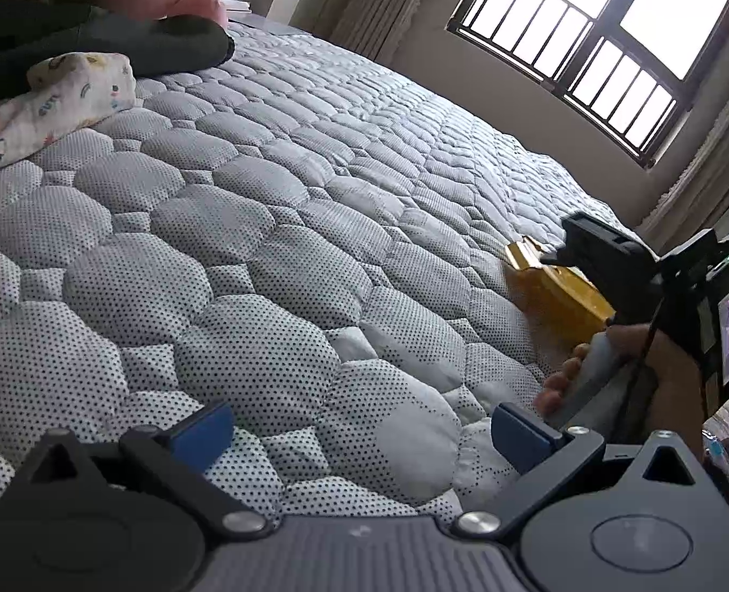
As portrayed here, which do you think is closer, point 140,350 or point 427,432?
point 140,350

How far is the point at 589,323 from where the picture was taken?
310 millimetres

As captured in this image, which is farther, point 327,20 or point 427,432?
point 327,20

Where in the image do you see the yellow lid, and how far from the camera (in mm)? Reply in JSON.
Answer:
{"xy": [560, 288], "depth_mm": 320}

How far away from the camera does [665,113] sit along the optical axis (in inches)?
63.74

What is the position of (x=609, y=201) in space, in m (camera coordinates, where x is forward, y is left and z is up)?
(1.906, -1.373, 0.543)

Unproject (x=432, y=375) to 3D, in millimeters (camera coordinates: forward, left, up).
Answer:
(218, -38, -44)

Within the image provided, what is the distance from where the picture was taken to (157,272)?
0.181 metres

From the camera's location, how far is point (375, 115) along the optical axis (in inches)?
23.64

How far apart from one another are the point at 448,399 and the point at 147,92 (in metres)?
0.391

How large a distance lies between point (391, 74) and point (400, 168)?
0.804m

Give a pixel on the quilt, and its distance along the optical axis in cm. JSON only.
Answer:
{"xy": [252, 218], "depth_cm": 24.5}

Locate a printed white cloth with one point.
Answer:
[20, 114]

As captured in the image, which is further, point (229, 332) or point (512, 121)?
point (512, 121)

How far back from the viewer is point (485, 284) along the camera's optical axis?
33.0cm

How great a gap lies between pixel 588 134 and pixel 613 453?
223.9 centimetres

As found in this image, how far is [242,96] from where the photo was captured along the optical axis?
0.414 meters

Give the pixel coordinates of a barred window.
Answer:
(602,40)

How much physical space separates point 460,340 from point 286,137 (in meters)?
0.259

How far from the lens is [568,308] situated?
0.321 meters

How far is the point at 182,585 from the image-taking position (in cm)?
4.2
